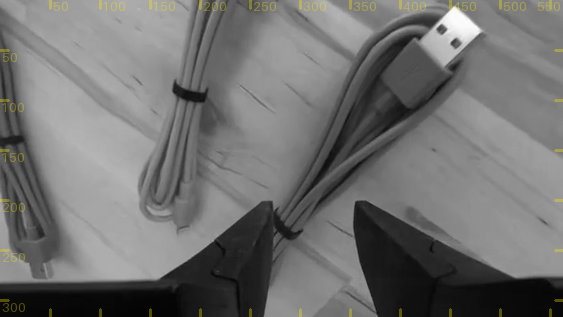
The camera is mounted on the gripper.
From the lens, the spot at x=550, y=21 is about 9.0 centimeters away.
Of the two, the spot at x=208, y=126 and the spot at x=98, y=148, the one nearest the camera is the spot at x=208, y=126.
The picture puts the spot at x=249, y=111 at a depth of 13.3 centimeters.
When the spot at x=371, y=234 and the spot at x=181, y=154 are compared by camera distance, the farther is the spot at x=181, y=154.
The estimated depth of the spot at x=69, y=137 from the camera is 17.9 centimeters.
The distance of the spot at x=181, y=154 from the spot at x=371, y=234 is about 9.4 centimeters.
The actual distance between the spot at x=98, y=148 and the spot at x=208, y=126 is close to 7.5 centimeters.
